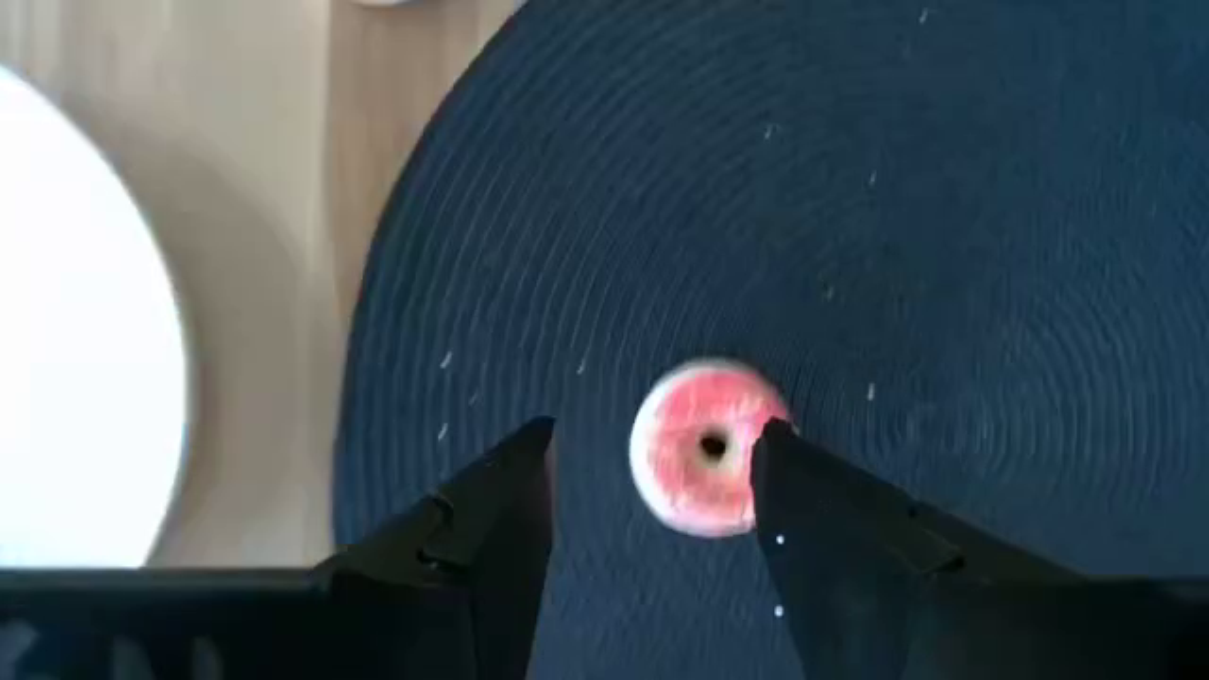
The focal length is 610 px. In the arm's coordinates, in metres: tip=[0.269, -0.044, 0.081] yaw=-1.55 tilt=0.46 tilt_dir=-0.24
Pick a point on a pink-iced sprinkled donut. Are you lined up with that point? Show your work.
Pink-iced sprinkled donut: pixel (711, 405)
Spot straight below the gripper: (627, 438)
Error right in the picture ≈ 0.019 m
Error up in the picture ≈ 0.008 m
Picture right, in the arm's axes = (cos(yaw), sin(yaw)) = (cos(-1.55), sin(-1.55)) = (0.021, -1.000)
Picture up, in the arm's axes = (-sin(yaw), cos(yaw)) = (1.000, 0.021)
Move = error right · picture right + error up · picture up = 0.019 · (0.021, -1.000) + 0.008 · (1.000, 0.021) = (0.008, -0.019) m
New position = tip + move = (0.269, -0.044) + (0.008, -0.019) = (0.277, -0.063) m
Length of the move = √(0.008² + (-0.019)²) = 0.021 m
Lined up (within 0.02 m)? 0.021 ≥ 0.02, so no
